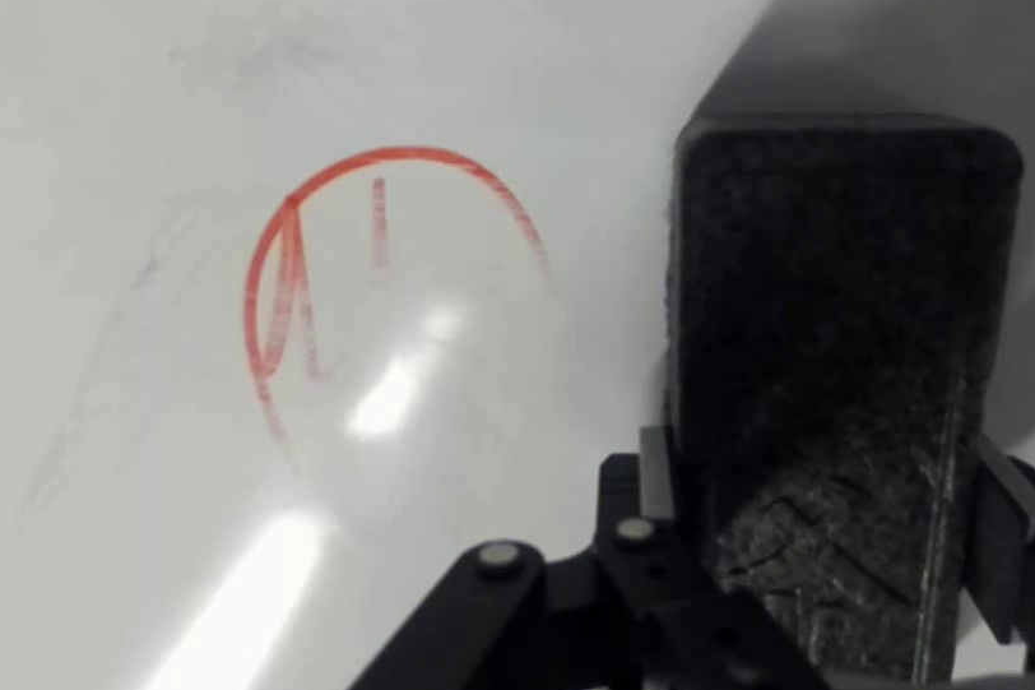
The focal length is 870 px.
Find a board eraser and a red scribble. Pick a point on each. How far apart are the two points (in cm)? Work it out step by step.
Board eraser: pixel (839, 217), depth ≈ 13.2 cm
Red scribble: pixel (284, 230), depth ≈ 16.5 cm
Offset in the image plane ≈ 9.7 cm
Depth offset = 16.5 - 13.2 = 3.3 cm
Total distance = sqrt(offset in the image plane^2 + depth offset^2) = sqrt(9.7^2 + 3.3^2) = 10.2 cm
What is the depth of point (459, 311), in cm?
17.3
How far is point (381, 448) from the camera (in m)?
0.183
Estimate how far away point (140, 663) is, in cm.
18.5
